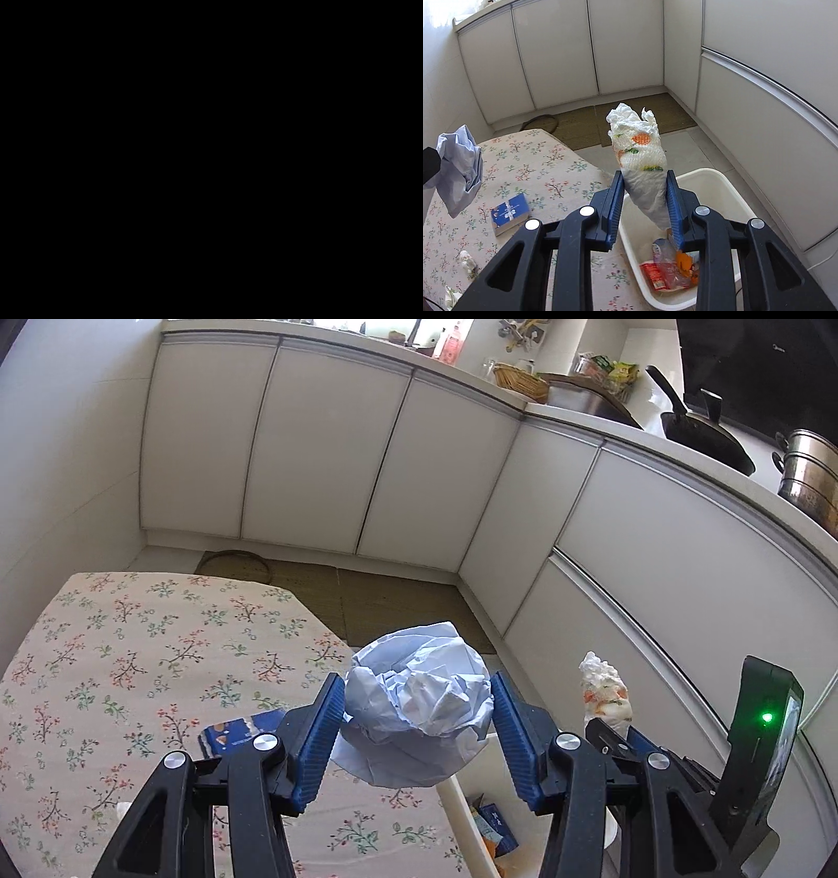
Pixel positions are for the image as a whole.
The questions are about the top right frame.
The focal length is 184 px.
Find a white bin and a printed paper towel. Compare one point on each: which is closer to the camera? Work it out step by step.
White bin: at (722, 182), depth: about 33.4 cm
Printed paper towel: at (640, 155), depth: about 10.9 cm
Comparison: 10.9 < 33.4
Answer: printed paper towel
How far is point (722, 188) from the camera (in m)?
0.334
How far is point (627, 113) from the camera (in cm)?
13.9
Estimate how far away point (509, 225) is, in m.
0.241
